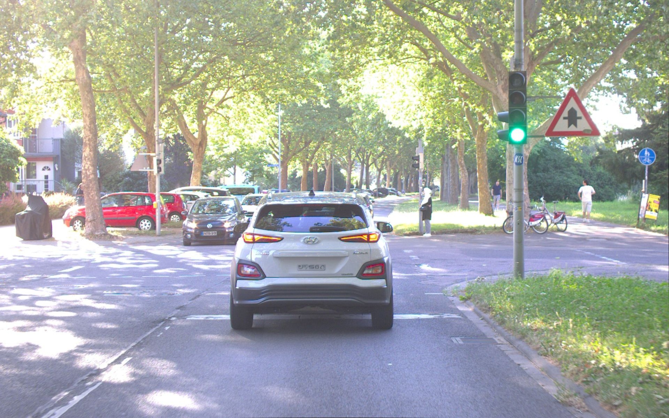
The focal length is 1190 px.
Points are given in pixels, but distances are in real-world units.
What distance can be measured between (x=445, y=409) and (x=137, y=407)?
2.21 m

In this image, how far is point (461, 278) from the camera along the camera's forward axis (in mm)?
21502

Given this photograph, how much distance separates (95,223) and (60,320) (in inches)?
1049

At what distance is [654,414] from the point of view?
760 cm

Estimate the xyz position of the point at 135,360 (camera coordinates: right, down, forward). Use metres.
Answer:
(-1.82, 1.43, 11.05)

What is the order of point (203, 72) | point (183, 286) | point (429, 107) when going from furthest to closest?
point (429, 107)
point (203, 72)
point (183, 286)

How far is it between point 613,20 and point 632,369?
98.4 feet

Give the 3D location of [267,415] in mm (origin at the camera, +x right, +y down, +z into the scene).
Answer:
(-448, 1440, 8212)

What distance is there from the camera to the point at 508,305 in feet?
47.7

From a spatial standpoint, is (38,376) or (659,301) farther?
(659,301)

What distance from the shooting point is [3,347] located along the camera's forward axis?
471 inches

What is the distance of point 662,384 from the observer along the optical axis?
340 inches

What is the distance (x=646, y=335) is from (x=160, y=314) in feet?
21.7

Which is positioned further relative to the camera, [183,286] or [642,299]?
[183,286]

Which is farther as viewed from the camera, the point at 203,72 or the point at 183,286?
the point at 203,72

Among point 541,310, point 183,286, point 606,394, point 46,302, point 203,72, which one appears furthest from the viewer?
point 203,72

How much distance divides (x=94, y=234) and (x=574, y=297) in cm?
2805

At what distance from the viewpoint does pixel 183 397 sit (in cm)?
893

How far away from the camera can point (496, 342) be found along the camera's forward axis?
12.5 m

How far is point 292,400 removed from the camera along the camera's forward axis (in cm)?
871

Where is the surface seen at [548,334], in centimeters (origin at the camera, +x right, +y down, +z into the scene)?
(218, 130, 1205)

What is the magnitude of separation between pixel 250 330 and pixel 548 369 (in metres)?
3.72

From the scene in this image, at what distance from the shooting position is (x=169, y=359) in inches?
434
